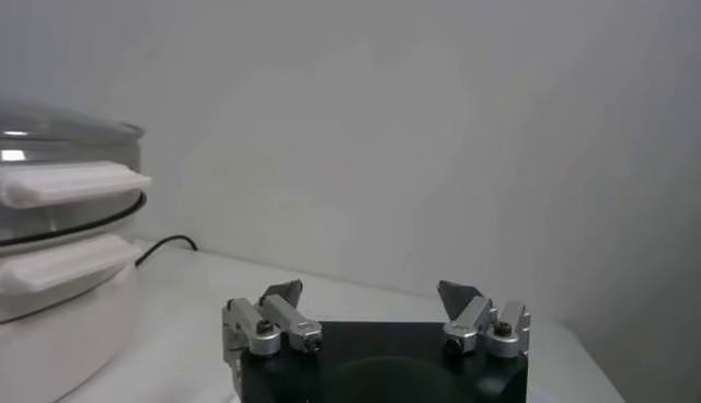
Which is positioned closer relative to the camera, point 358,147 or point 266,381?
point 266,381

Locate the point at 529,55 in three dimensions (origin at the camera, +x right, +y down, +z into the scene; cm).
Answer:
(23.8, -20.1, 48.4)

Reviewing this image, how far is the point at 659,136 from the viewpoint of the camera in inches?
18.65

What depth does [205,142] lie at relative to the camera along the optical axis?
0.597 metres

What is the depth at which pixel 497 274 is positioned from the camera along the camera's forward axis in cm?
54.8

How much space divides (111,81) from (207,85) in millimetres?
184

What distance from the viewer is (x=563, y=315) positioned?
54.3 centimetres

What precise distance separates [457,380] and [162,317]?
40.4 centimetres

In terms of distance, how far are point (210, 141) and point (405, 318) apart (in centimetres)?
41.7

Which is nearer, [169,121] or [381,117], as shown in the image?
[381,117]

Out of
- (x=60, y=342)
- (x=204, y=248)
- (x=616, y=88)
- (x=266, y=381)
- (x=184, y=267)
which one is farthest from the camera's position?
(x=204, y=248)

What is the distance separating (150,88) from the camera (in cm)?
59.9

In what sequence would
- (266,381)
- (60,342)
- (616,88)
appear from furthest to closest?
(616,88) > (60,342) > (266,381)

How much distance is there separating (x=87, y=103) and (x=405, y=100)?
0.558 meters

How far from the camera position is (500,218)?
1.743ft

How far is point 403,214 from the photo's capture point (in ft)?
1.823

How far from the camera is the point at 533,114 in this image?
0.497 metres

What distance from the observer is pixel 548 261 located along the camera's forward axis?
1.739 feet

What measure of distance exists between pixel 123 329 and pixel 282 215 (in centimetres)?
28.9

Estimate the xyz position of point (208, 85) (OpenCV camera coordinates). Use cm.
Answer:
(-23.6, -19.0, 57.8)

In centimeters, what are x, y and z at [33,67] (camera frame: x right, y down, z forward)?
(-57.3, -24.2, 63.6)

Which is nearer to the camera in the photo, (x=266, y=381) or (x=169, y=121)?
(x=266, y=381)

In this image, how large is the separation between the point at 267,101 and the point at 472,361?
1.679 ft
